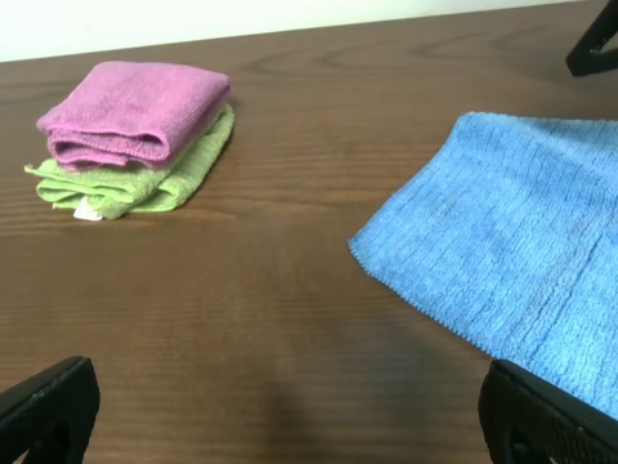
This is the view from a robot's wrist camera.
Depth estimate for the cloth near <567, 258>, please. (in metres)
Around 0.275 m.
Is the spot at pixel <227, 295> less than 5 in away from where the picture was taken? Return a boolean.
False
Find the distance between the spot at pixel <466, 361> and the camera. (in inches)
Around 9.1 in.
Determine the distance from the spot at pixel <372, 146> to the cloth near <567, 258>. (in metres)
Around 0.170 m.
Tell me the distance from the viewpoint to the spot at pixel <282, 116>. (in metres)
Around 0.409 m.
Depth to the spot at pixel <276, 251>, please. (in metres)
Around 0.290 m.
